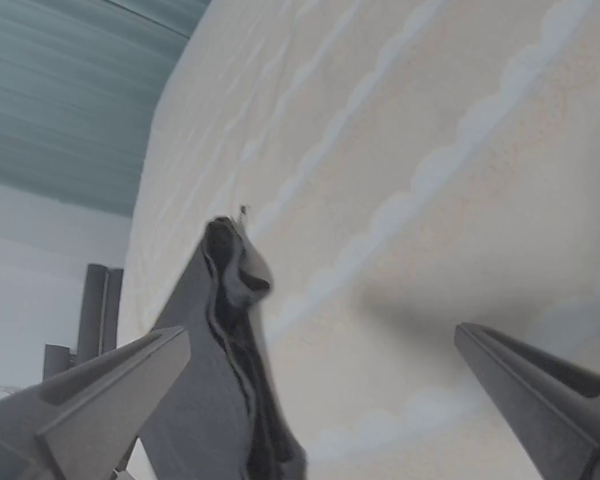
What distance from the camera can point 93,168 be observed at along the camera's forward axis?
184.2 centimetres

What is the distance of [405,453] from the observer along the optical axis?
107mm

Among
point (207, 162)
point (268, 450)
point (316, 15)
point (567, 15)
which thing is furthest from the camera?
point (207, 162)

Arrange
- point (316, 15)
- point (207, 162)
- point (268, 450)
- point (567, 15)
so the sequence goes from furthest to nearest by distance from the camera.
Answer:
1. point (207, 162)
2. point (316, 15)
3. point (268, 450)
4. point (567, 15)

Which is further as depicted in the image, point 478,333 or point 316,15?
point 316,15

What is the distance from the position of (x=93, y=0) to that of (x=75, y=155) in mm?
1073

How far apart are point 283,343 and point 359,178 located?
0.108 meters

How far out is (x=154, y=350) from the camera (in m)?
0.080

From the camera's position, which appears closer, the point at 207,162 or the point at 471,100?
the point at 471,100

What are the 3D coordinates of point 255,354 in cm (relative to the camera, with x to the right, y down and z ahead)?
(-3.0, 7.7, 19.6)

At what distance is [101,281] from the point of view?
2.011 meters

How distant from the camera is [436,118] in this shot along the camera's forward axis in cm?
11.7

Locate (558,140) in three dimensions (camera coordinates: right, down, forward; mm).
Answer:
(88, -30, 76)

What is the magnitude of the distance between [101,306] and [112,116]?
1316 millimetres

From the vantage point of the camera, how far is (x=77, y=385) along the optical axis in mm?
55

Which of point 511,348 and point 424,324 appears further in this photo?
point 424,324

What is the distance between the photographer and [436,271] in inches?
4.36

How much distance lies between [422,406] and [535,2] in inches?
6.82

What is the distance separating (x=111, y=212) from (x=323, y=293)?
264.5cm

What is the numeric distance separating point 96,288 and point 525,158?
248.3 centimetres

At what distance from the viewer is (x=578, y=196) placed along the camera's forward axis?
71mm

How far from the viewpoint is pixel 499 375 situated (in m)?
0.067

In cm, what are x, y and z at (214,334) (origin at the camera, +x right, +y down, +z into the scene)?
(-6.1, 6.8, 20.9)
